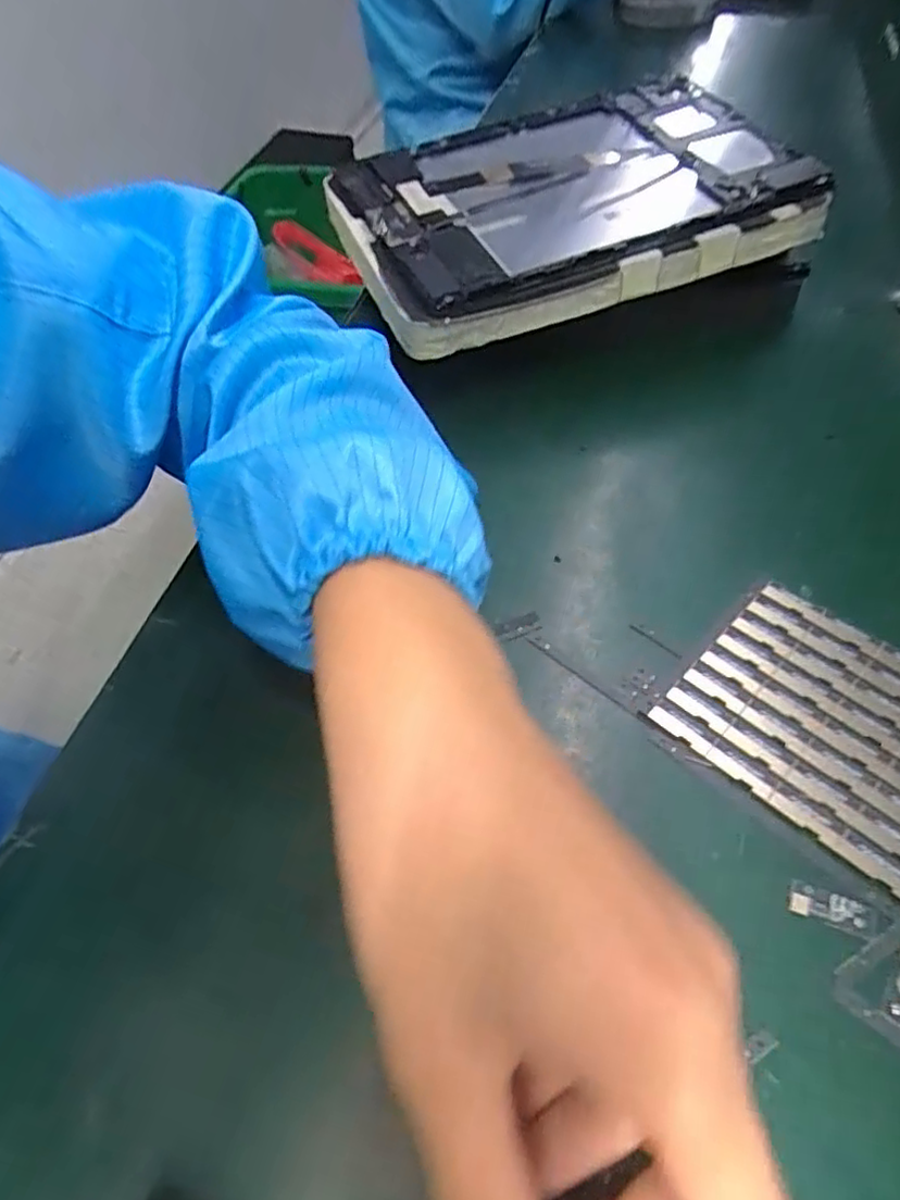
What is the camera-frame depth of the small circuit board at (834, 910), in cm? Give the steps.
Opposite edges: (788, 893), (880, 928)
Physical size across the view ≈ 3.2 cm
Apparent size = √((880 − 788)² + (928 − 893)²) = 98 px
Focal length ≈ 710 px
Depth = focal length × physical size / apparent size = 710 × 3.2 / 98 = 23.2 cm
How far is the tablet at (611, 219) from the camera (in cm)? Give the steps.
Opposite edges: (367, 293), (818, 161)
Physical size across the view ≈ 28.6 cm
Apparent size = √((818 − 367)² + (293 − 161)²) = 470 px
Depth = focal length × physical size / apparent size = 710 × 28.6 / 470 = 43.2 cm
